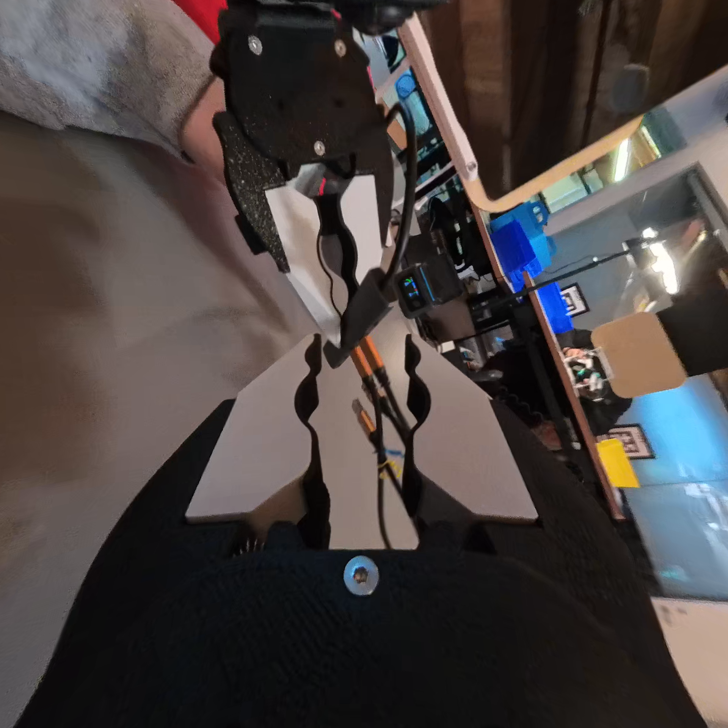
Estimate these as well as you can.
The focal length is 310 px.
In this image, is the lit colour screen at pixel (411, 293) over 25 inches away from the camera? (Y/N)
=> N
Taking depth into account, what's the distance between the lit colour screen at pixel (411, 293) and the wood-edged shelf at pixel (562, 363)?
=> It's about 51.1 inches.
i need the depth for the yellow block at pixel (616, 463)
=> It's roughly 60.4 inches from the lens.
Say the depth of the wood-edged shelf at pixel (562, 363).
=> 56.8 inches, roughly.
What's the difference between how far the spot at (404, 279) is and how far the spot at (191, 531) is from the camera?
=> 16.6 inches.
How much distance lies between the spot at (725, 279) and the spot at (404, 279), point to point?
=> Approximately 159.8 inches.
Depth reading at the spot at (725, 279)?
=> About 110.5 inches.
